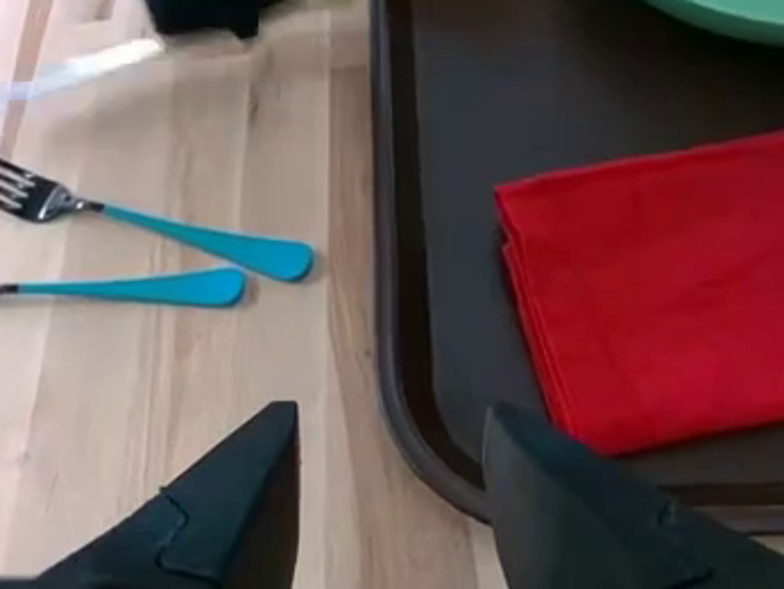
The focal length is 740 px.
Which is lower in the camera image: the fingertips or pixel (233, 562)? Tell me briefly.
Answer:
Pixel (233, 562) is lower in the camera image.
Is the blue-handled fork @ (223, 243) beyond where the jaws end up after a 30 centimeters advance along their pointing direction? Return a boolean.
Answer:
False
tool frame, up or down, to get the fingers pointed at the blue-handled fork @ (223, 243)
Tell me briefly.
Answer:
The gripper should go down.
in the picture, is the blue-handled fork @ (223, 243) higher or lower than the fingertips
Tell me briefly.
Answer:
The blue-handled fork @ (223, 243) is higher in the picture.
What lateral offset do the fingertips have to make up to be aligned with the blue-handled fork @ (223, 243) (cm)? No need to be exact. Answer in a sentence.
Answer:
To be in line with the blue-handled fork @ (223, 243), the fingertips should slide 6 centimeters left.
